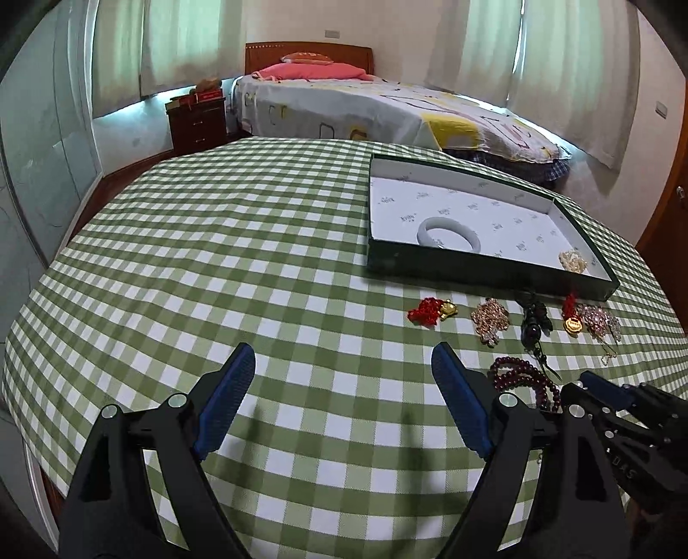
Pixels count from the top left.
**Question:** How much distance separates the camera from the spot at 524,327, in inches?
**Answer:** 7.2 inches.

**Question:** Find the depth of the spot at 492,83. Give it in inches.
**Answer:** 49.6 inches.

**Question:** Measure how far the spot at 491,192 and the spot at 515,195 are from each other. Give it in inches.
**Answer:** 1.9 inches.

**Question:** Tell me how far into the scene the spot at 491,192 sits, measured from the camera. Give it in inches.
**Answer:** 14.0 inches.

